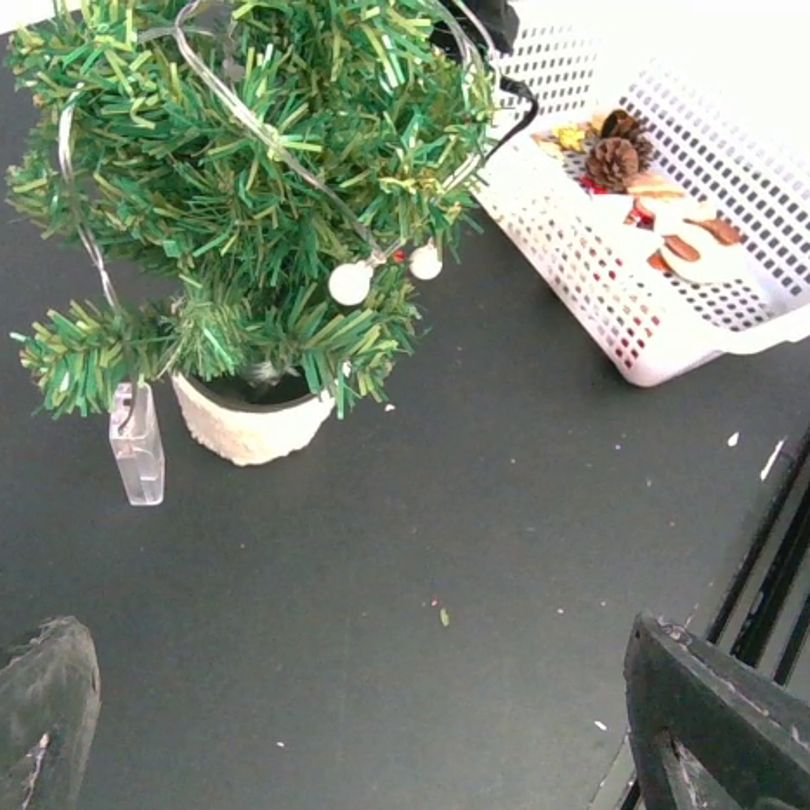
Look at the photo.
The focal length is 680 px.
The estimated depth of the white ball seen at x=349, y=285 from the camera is 10.0 in.
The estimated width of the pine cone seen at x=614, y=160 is 1.7 in.
